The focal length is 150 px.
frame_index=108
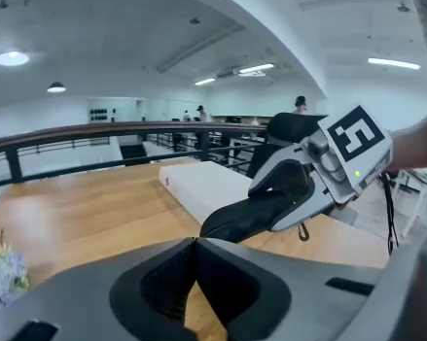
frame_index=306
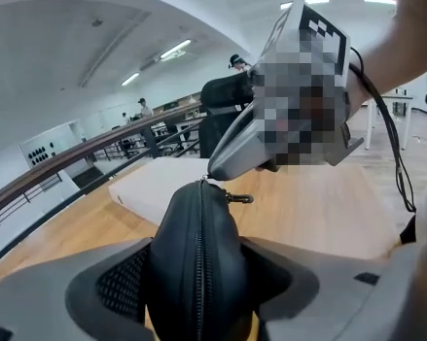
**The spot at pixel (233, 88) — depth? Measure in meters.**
0.61

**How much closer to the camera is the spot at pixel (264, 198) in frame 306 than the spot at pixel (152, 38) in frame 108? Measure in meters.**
2.38

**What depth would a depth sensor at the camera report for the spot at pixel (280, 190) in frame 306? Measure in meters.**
0.35

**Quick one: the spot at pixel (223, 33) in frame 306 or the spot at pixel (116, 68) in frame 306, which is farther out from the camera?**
spot at pixel (116, 68) in frame 306

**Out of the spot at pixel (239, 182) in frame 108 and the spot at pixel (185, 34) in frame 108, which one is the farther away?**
spot at pixel (185, 34) in frame 108

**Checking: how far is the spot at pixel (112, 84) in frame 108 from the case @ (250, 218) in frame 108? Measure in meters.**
5.95

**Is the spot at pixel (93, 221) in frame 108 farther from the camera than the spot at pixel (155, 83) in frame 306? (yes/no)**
No

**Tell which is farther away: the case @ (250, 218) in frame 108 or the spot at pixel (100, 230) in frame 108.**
spot at pixel (100, 230) in frame 108

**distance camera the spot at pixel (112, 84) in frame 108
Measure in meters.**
3.90

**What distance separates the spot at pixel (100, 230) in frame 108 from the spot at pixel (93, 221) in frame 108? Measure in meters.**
0.04

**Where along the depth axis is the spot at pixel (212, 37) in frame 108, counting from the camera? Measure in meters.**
2.78

